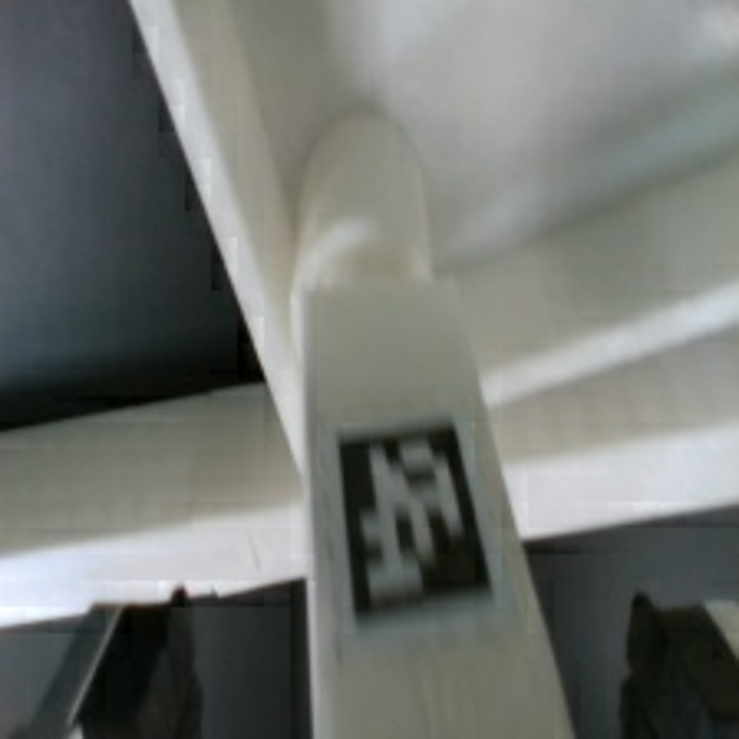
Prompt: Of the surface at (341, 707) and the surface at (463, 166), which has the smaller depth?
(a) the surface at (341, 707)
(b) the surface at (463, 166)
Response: a

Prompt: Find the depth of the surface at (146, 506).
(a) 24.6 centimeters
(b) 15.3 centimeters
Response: b

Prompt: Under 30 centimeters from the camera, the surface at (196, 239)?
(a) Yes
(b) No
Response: a

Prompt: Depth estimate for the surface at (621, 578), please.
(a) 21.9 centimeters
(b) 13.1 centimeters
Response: a

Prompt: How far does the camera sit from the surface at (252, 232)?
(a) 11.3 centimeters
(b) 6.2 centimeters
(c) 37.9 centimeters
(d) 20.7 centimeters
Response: a

